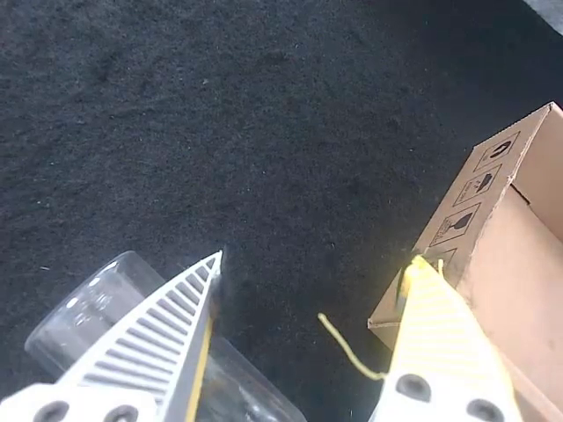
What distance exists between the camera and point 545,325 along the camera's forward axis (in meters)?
0.23

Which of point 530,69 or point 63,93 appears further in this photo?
point 530,69

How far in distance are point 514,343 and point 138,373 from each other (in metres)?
0.20

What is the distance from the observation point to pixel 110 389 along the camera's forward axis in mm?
83

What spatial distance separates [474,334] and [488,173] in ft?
0.47

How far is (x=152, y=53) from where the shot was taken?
0.20m

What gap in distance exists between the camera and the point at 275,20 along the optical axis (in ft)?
0.77

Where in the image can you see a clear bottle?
[92, 309]

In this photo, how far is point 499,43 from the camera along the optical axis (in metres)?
0.31

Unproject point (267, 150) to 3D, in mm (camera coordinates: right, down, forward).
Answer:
(-2, -27, 199)

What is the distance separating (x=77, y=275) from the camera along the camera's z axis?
15.0 cm

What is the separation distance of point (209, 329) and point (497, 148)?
0.19 meters

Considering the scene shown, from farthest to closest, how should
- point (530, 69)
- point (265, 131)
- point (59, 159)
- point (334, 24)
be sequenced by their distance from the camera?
point (530, 69), point (334, 24), point (265, 131), point (59, 159)

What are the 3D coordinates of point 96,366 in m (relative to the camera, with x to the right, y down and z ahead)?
(-0.038, 0.035, 0.088)

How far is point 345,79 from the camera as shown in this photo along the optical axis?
23.6 cm

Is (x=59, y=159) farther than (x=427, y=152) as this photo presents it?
No

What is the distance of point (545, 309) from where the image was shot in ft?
0.76

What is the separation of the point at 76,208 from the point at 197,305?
0.08 meters
